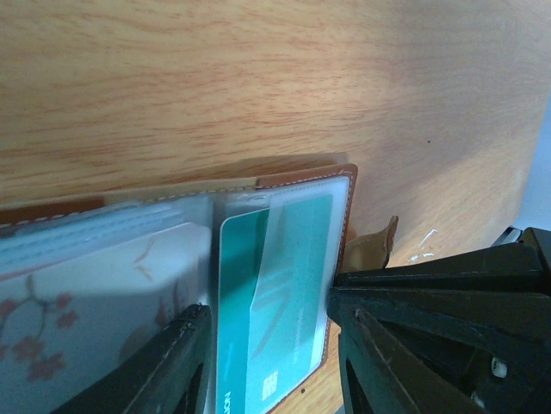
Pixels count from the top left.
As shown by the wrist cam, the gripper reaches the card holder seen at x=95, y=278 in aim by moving up.
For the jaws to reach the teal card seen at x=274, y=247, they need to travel 1 millimetre to the left, 9 millimetres up and 25 millimetres forward.
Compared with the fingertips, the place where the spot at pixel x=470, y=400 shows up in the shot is lower.
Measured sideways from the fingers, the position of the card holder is 41 millimetres to the left.
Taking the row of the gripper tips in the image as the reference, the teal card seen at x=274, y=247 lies above it.
